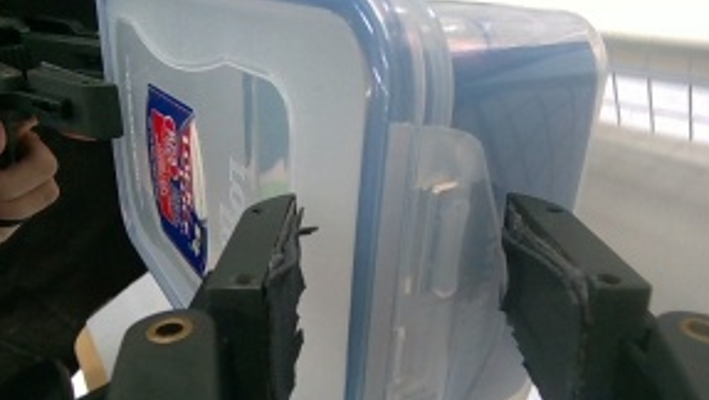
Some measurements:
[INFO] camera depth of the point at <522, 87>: 11 centimetres
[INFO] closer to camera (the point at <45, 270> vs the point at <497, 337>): the point at <497, 337>
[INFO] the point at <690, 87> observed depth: 39 centimetres
